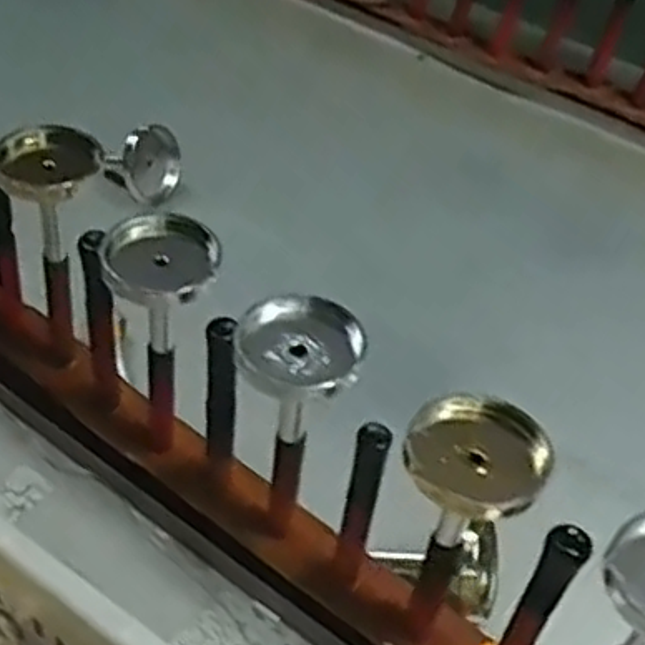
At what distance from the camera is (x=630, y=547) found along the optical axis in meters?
0.430

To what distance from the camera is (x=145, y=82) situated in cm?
103.5

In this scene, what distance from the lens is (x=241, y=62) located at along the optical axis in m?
1.111

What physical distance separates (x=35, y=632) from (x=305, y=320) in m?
0.219

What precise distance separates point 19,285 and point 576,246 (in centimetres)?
49.8

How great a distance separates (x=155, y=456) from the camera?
63.7cm

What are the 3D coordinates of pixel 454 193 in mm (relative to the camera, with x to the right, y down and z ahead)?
(121, -119, 961)

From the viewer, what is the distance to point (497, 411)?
1.523 feet

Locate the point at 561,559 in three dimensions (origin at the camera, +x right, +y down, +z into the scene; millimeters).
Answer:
(109, 109, 462)

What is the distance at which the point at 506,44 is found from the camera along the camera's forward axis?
3.622 feet

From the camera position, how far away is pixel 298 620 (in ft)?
1.914

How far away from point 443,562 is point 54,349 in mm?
320

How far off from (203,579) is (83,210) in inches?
9.41

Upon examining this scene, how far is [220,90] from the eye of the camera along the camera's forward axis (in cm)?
104.7

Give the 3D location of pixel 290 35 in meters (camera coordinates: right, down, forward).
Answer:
(-0.039, -0.319, 1.146)

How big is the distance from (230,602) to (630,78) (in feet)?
2.308

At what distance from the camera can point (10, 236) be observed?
2.206ft
